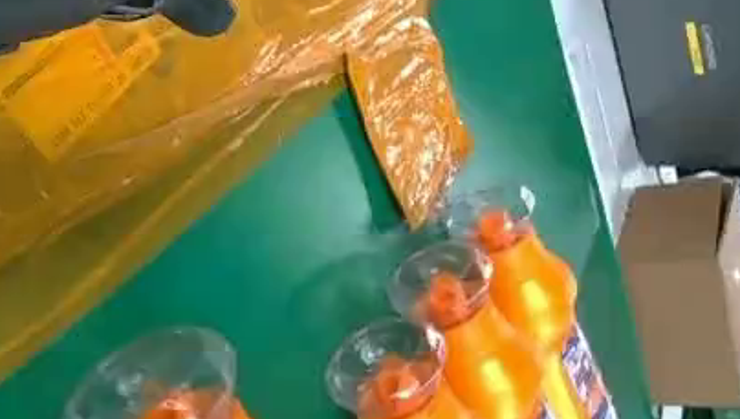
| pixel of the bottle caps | (152, 405) |
